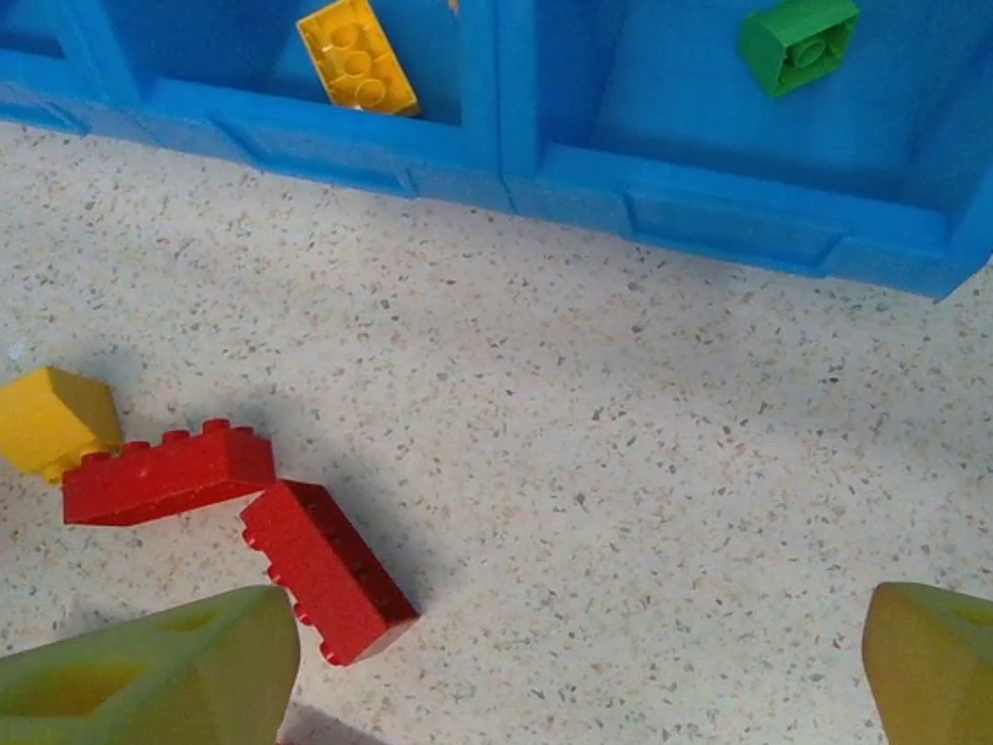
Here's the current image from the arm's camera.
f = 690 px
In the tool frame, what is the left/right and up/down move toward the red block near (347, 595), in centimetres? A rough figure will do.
The gripper should go 7 centimetres to the left and 9 centimetres down.
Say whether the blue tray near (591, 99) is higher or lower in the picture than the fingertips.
In the picture, the blue tray near (591, 99) appears higher than the fingertips.
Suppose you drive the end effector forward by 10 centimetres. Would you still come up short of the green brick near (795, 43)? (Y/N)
Y.
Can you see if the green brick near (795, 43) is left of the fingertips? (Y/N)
N.
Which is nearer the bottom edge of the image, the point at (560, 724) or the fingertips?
The point at (560, 724) is closer to the bottom edge than the fingertips.
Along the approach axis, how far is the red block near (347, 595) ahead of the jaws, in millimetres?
About 99 millimetres.
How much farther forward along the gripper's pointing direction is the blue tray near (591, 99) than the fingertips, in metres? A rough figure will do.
0.22 metres ahead.
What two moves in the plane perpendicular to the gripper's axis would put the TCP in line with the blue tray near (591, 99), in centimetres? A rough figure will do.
The sideways and vertical offset from the gripper's axis to the blue tray near (591, 99) is 1 centimetre to the right and 5 centimetres up.
